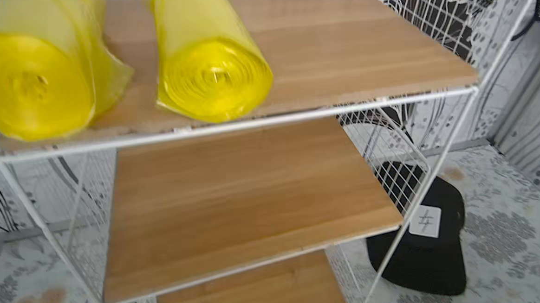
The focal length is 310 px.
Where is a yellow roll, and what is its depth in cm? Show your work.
Pixel: (217, 79)
Endpoints: (157, 43), (251, 37)
Span in pixels = √((251 - 157)² + (43 - 37)²) = 94 px
True span ≈ 4.9 cm
Distance from the camera = focal length · true span / span in pixels = 310 · 4.9 / 94 = 16.2 cm
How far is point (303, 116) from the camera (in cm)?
19.7
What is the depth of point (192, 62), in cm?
15.4
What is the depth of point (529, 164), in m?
0.750
